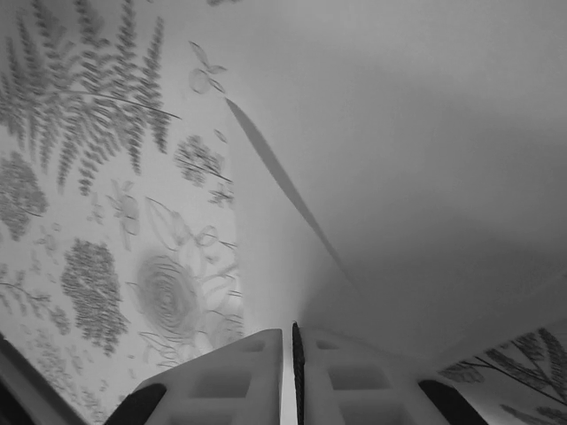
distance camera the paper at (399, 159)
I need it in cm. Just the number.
9.0
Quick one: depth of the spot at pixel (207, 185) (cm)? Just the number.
12.8
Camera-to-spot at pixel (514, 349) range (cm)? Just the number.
8.3
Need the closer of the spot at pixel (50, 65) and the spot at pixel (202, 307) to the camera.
spot at pixel (202, 307)
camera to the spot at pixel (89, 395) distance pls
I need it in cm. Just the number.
20.0
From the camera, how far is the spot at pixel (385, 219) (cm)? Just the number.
9.4
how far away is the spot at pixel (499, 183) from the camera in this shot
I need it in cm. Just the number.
8.0
